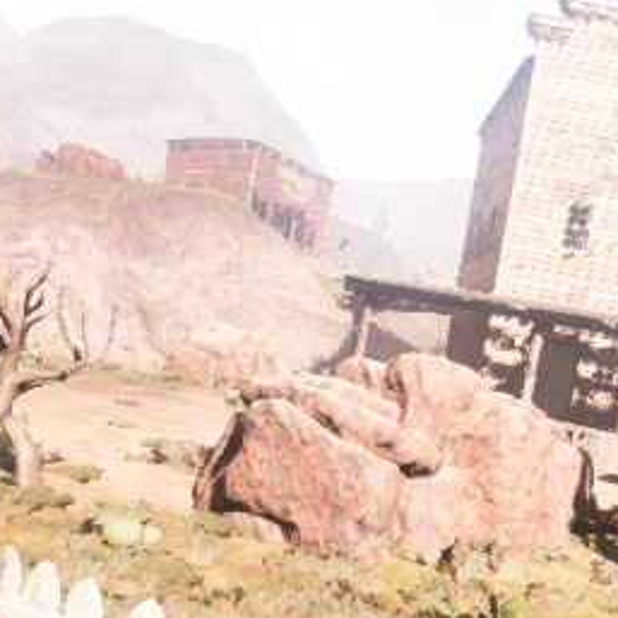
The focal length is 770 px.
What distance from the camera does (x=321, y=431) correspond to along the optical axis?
291 inches

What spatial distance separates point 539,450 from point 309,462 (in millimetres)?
2912

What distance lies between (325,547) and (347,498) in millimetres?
503

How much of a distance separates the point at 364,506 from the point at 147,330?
82.3ft

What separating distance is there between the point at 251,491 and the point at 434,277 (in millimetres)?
70230

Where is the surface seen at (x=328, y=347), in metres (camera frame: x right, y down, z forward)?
(0.98, 2.00, 35.95)

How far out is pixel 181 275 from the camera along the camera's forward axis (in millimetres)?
34186

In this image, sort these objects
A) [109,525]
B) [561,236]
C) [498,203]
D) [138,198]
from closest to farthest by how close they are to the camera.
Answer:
[109,525], [561,236], [498,203], [138,198]

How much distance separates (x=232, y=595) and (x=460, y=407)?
386 cm

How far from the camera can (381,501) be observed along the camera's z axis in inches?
281

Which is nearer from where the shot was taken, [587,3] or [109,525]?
[109,525]

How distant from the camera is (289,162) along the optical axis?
56.9m

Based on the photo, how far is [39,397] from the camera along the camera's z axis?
15.7 metres

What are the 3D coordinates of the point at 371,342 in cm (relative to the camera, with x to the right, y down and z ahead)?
(322, 190, 3850)

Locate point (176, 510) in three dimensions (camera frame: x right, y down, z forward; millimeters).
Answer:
(-1402, 2202, 8130)

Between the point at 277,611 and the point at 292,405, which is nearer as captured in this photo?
the point at 277,611

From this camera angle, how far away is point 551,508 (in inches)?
343

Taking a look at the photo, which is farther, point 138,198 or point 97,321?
point 138,198

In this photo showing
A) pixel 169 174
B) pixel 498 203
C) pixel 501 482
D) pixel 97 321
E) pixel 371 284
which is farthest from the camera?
pixel 169 174

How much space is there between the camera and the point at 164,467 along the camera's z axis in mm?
10401

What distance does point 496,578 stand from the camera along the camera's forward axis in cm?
722

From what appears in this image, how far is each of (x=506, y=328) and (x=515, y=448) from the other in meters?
14.9

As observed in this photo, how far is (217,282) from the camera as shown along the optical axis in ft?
113
